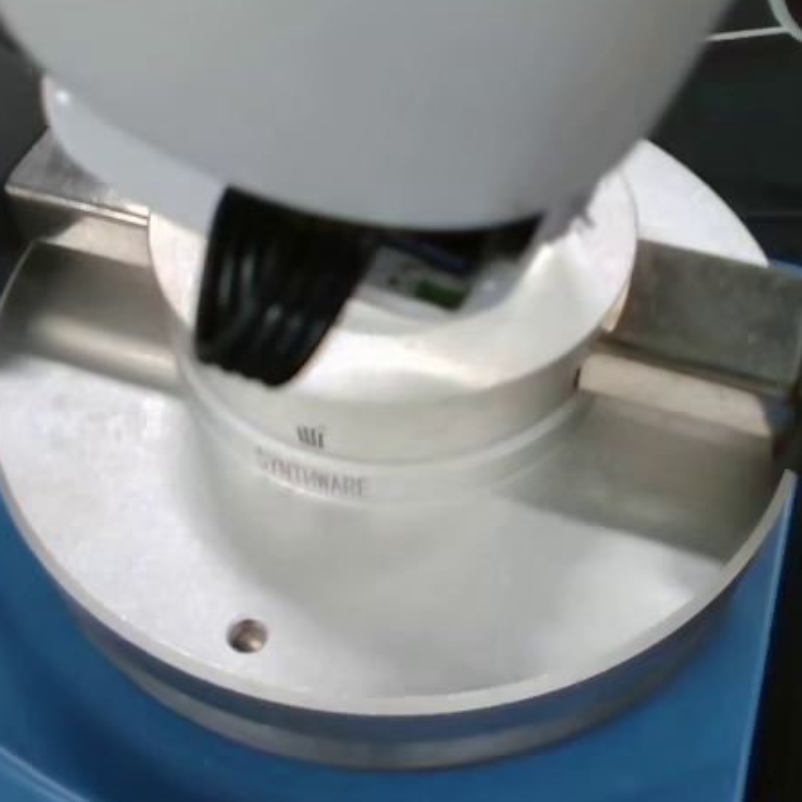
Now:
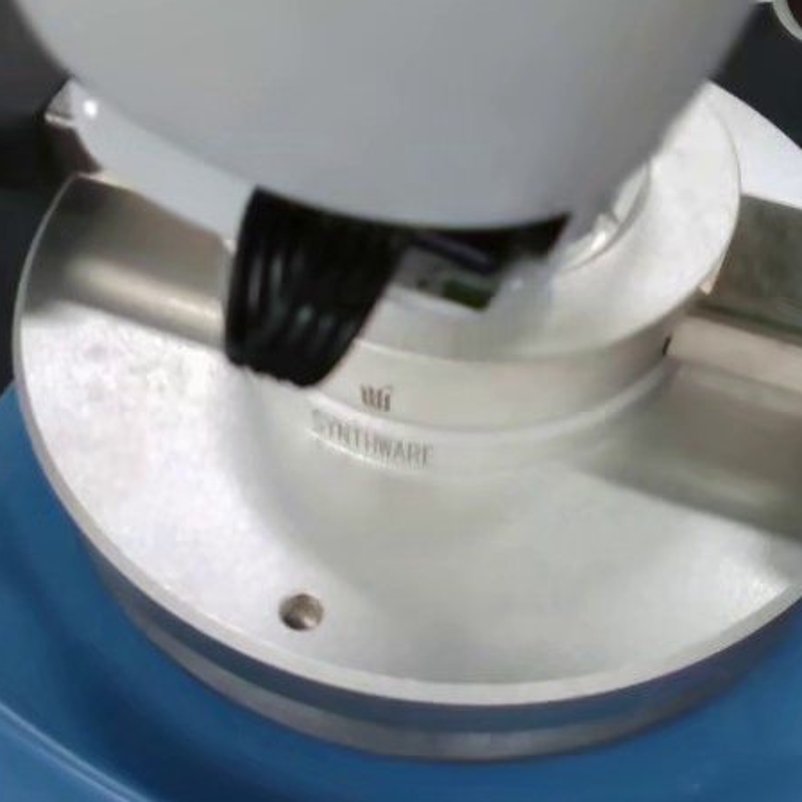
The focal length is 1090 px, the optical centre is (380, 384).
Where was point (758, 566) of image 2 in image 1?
[665, 579]
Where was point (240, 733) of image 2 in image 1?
[202, 752]
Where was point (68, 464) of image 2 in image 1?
[33, 507]
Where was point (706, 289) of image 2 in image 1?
[607, 326]
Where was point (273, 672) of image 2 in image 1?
[222, 692]
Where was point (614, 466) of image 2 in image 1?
[534, 492]
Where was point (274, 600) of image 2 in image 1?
[223, 626]
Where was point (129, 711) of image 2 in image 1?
[98, 736]
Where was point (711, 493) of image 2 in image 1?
[624, 513]
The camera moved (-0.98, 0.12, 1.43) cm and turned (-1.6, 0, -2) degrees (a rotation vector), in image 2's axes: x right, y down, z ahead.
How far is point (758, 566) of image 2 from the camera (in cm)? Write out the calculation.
Match in image 1: (665, 579)
Lens distortion: small
With the camera's turn undone = (665, 579) rotated by (1.6, 0, 2) degrees = (657, 558)
Parallax in x = 657 - 758 = -101 px
Pixels from centre = 657 - 380 = 277 px
Depth = (focal length · move right - pixels from centre · move ahead) / parallax = (1090 · (-0.98) - 277 · 1.43) / (-101) = (-1068.2 - 396.11) / (-101) = -1464.31 / (-101) = 14.5 cm
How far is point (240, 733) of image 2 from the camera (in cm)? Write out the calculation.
Match in image 1: (202, 752)
Lens distortion: small
With the camera's turn undone = (202, 752) rotated by (1.6, 0, 2) degrees = (191, 712)
Parallax in x = 191 - 240 = -49 px
Pixels from centre = 191 - 380 = -189 px
Depth = (focal length · move right - pixels from centre · move ahead) / parallax = (1090 · (-0.98) - (-189) · 1.43) / (-49) = (-1068.2 - (-270.27)) / (-49) = -797.93 / (-49) = 16.3 cm
